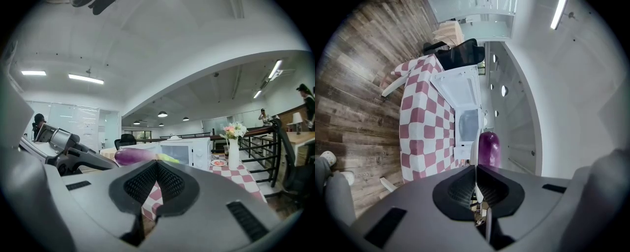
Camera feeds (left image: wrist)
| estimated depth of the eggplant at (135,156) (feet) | 0.5 |
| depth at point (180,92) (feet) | 11.6 |
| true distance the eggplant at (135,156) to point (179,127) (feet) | 17.8 |
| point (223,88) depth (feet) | 8.9 |
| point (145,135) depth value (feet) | 17.8 |
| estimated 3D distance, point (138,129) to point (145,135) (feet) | 2.4 |
